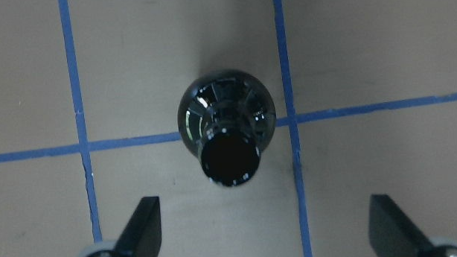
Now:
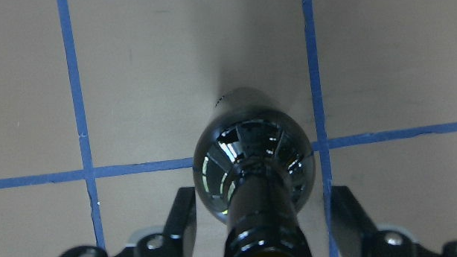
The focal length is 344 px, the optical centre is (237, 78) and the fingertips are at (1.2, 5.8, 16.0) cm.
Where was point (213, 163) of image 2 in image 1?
[192, 114]
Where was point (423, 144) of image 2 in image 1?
[378, 119]
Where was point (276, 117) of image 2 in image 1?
[247, 78]
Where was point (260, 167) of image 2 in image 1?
[230, 108]
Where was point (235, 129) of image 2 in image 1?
[211, 86]
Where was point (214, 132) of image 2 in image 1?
[193, 90]
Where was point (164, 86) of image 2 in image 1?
[152, 68]
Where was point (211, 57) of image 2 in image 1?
[193, 42]
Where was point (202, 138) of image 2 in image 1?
[183, 98]
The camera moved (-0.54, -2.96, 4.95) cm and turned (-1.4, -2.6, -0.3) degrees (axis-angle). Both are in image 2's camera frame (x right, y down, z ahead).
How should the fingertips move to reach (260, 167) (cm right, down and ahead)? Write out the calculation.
Same point in image 1: (230, 108)
Lens distortion: small
Corrected for the turn = (230, 108) rotated by (1.4, 2.6, 0.3) degrees = (245, 100)
Parallax in y = 100 − 167 = -67 px
Pixels from centre = 100 − 78 = 22 px
Depth = (focal length × move down − pixels from centre × move ahead) ÷ parallax = (344 × (-2.96) − 22 × 4.95) ÷ (-67) = (-1018.24 − 108.9) ÷ (-67) = -1127.14 ÷ (-67) = 16.8 cm
Right of the camera = (x − centre x) × depth ÷ focal length = (260 − 237) × 16.8 ÷ 344 = 1.1 cm
Down from the camera = (y − centre y) × depth ÷ focal length = (167 − 78) × 16.8 ÷ 344 = 4.3 cm
From the fingertips = (right, down, depth) − fingertips = (1.1, 4.3, 16.8) − (1.2, 5.8, 16.0) = (-0.1, -1.5, 0.8) cm
Between the fingers? maybe
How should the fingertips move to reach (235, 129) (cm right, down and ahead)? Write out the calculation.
Same point in image 1: (211, 86)
Lens distortion: small
Corrected for the turn = (211, 86) rotated by (1.4, 2.6, 0.3) degrees = (227, 77)
Parallax in y = 77 − 129 = -52 px
Pixels from centre = 77 − 78 = -1 px
Depth = (focal length × move down − pixels from centre × move ahead) ÷ parallax = (344 × (-2.96) − (-1) × 4.95) ÷ (-52) = (-1018.24 − (-4.95)) ÷ (-52) = -1013.29 ÷ (-52) = 19.5 cm
Right of the camera = (x − centre x) × depth ÷ focal length = (235 − 237) × 19.5 ÷ 344 = -0.1 cm
Down from the camera = (y − centre y) × depth ÷ focal length = (129 − 78) × 19.5 ÷ 344 = 2.9 cm
From the fingertips = (right, down, depth) − fingertips = (-0.1, 2.9, 19.5) − (1.2, 5.8, 16.0) = (-1.3, -2.9, 3.5) cm
Between the fingers? no
